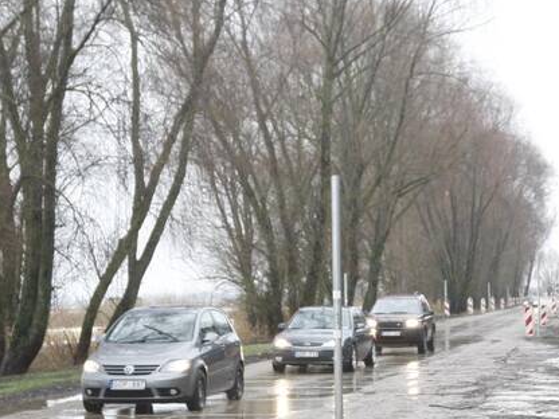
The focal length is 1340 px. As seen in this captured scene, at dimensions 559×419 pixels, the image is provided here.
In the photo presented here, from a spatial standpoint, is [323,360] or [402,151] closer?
[323,360]

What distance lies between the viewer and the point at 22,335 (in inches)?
1158

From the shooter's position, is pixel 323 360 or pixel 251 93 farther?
pixel 251 93

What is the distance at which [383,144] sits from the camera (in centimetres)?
5404

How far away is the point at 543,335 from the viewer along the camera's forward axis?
160ft

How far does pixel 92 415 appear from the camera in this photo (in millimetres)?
19632

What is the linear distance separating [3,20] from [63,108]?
2.37 m

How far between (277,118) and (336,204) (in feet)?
127

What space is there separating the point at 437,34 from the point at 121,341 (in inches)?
1277

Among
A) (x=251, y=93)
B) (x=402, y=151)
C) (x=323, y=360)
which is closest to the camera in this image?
(x=323, y=360)

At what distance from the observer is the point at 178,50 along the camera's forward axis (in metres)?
33.5

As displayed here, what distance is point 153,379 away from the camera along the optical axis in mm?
19591

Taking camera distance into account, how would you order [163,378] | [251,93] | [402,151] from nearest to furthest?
[163,378]
[251,93]
[402,151]

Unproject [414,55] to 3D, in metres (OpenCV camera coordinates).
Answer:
(5.18, -5.89, 51.40)

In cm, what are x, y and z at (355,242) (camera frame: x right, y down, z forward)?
(300, 130, 5290)

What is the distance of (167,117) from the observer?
35828 millimetres

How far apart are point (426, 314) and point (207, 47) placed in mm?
11078

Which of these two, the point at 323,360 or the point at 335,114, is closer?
the point at 323,360

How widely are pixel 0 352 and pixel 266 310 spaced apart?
62.8 feet

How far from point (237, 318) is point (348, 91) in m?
10.1

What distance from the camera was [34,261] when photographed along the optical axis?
29.3m

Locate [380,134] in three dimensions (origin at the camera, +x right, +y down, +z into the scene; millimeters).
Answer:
(4089, -2998, 53995)

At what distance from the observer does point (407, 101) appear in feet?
176
